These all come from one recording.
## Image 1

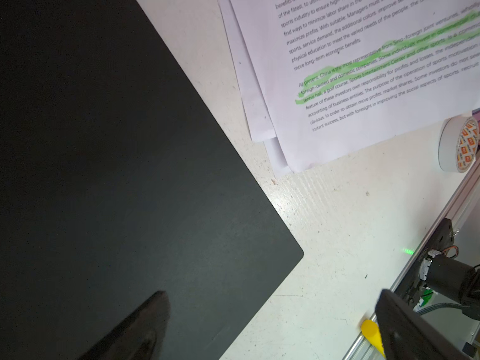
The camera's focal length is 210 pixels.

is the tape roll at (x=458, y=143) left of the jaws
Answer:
No
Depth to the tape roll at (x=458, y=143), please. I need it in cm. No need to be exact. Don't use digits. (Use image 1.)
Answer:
Thirty-four centimetres
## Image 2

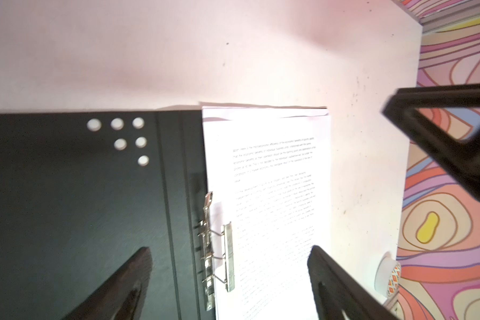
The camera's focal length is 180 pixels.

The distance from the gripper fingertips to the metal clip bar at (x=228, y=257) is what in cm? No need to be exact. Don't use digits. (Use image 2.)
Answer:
Thirteen centimetres
